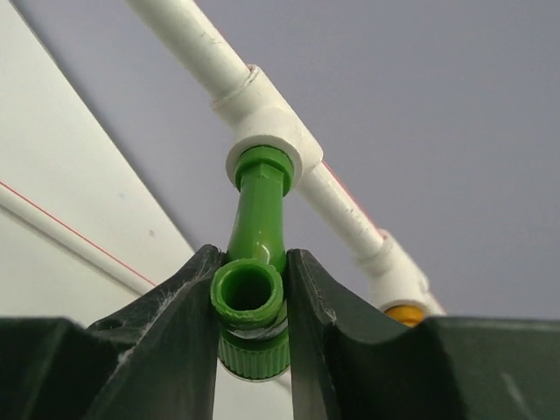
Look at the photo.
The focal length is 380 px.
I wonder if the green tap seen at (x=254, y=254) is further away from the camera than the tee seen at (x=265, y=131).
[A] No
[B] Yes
A
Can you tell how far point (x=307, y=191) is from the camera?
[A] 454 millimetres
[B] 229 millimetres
B
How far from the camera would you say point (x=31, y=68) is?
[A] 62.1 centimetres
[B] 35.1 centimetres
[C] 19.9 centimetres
A
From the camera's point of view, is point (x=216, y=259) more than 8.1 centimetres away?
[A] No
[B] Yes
B
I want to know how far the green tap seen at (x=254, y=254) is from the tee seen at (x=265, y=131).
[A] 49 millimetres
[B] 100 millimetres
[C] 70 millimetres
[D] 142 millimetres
C
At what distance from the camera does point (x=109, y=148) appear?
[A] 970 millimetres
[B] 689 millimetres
B
